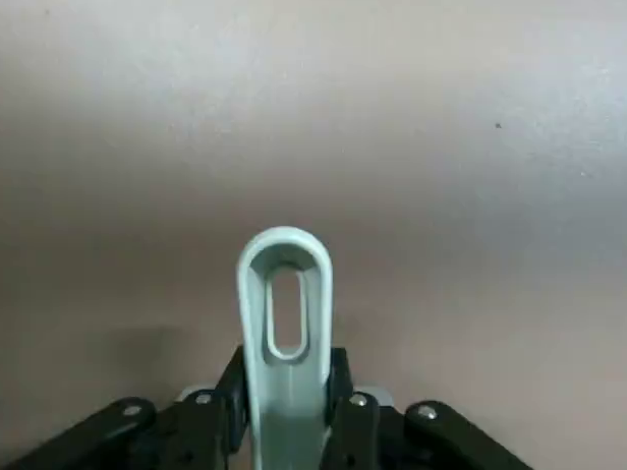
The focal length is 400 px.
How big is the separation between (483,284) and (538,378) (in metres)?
0.06

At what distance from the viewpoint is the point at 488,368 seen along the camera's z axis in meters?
0.23

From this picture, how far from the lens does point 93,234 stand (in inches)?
8.95

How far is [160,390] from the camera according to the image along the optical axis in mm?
221

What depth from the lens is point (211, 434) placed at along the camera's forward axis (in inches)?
3.60

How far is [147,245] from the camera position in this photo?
22.7 cm

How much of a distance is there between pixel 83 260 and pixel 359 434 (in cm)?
20.1

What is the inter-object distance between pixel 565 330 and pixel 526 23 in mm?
187

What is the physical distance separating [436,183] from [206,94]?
14.6cm

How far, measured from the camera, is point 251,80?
9.30 inches

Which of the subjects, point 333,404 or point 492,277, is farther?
point 492,277

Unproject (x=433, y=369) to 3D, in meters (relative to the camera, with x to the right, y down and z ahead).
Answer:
(0.068, 0.077, 0.224)

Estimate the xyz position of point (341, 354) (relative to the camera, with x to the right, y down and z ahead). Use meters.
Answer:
(0.010, 0.042, 0.140)

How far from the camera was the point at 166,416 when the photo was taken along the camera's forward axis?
0.349ft

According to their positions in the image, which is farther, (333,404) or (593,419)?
(593,419)

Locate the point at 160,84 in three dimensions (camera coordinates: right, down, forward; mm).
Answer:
(-91, -90, 235)

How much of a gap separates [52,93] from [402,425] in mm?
259

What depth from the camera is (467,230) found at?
0.23 m

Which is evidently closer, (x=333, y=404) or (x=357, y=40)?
(x=333, y=404)

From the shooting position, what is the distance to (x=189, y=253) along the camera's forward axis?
227mm

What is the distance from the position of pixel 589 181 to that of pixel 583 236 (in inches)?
1.32
